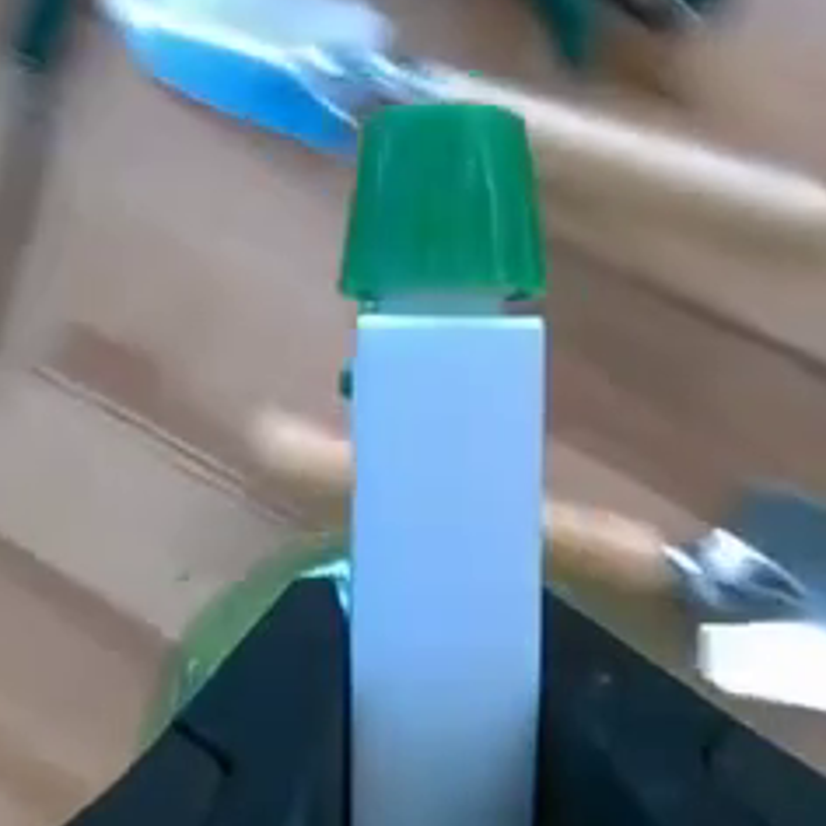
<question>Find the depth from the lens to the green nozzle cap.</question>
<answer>~8.9 cm.</answer>
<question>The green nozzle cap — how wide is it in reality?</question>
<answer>~1.5 cm.</answer>
